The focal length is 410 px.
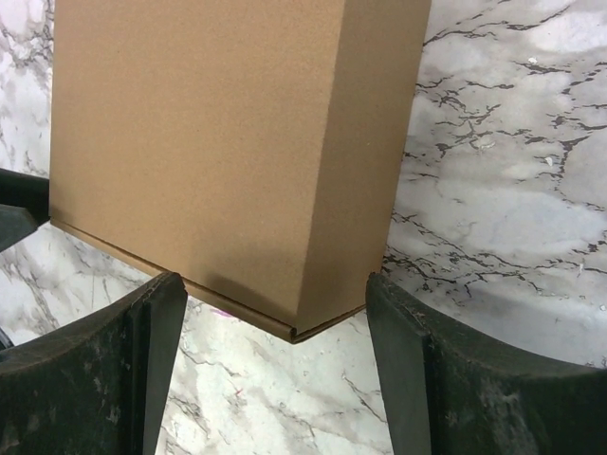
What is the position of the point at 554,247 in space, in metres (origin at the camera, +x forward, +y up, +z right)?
(0.145, -0.007, 0.087)

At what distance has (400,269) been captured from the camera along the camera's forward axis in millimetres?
178

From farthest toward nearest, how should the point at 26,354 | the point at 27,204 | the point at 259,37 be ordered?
the point at 27,204, the point at 259,37, the point at 26,354

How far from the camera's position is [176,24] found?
15.6 centimetres

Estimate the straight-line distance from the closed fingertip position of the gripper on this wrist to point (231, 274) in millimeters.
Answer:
16

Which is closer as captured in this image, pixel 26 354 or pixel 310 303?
pixel 26 354

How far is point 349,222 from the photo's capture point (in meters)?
0.15

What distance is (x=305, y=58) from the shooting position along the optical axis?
12.5 centimetres

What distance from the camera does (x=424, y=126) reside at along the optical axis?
168 mm

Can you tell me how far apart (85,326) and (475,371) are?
3.21 inches

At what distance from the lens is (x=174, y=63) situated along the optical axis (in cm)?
15.9

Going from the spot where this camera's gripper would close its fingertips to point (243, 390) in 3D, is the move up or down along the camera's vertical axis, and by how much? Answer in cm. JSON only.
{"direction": "down", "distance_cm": 7.5}

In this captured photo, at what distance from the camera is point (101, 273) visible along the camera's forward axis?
321 millimetres

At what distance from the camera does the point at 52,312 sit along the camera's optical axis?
381 mm

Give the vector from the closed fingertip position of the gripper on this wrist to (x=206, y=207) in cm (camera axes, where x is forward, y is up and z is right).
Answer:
(0.5, 2.7, -2.6)

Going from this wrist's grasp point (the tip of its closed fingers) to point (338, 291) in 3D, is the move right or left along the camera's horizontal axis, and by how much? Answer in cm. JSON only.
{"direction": "right", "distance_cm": 2.4}

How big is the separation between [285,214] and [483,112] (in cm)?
8.5

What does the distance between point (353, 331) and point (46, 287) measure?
1.086 feet

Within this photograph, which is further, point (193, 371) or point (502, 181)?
point (193, 371)

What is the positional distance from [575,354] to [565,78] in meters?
0.09

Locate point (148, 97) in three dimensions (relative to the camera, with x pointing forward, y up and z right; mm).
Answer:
(169, 54, -65)

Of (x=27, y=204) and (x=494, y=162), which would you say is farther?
(x=27, y=204)

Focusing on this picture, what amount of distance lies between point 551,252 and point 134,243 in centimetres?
16.7

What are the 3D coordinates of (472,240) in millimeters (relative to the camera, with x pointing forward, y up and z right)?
(160, -5, 65)

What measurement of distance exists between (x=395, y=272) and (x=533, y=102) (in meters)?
0.08

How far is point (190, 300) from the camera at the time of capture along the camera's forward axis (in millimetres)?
261

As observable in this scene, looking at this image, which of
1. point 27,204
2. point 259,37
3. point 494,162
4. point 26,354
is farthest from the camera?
point 27,204
